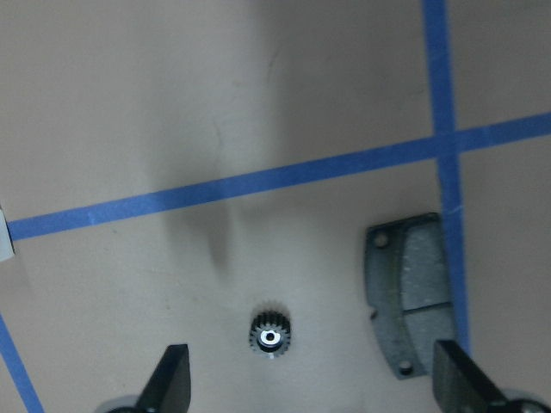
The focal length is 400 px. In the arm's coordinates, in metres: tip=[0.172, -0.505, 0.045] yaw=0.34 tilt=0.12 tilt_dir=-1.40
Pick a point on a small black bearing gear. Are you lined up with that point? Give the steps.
Small black bearing gear: at (270, 327)
Where the gripper would land: (304, 298)
Offset right in the picture ≈ -0.018 m
Offset up in the picture ≈ -0.014 m
Picture right, in the arm's axes = (cos(yaw), sin(yaw)) = (cos(0.34), sin(0.34)) = (0.943, 0.333)
Picture up, in the arm's axes = (-sin(yaw), cos(yaw)) = (-0.333, 0.943)
Move = offset right × picture right + offset up × picture up = -0.018 × (0.943, 0.333) + (-0.014) × (-0.333, 0.943) = (-0.012, -0.019) m
Target = tip + move = (0.172, -0.505) + (-0.012, -0.019) = (0.160, -0.524) m
Distance to move = √((-0.012)² + (-0.019)²) = 0.022 m
Lined up (within 0.02 m)? 0.022 ≥ 0.02, so no
